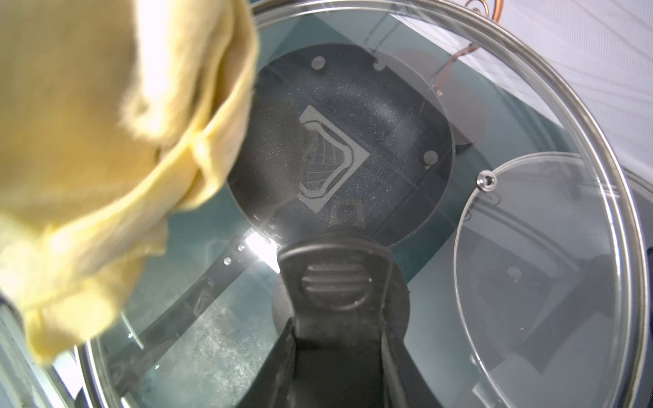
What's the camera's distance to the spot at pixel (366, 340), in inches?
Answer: The spot at pixel (366, 340) is at a depth of 3.0 inches.
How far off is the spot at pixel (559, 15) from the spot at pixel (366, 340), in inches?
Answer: The estimated distance from the spot at pixel (559, 15) to the spot at pixel (366, 340) is 20.8 inches.
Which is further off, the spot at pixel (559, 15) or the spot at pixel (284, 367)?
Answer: Of the spot at pixel (559, 15) and the spot at pixel (284, 367), the one sitting further away is the spot at pixel (559, 15).
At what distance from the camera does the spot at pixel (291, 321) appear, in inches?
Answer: The distance between the lens and the spot at pixel (291, 321) is 3.5 inches.
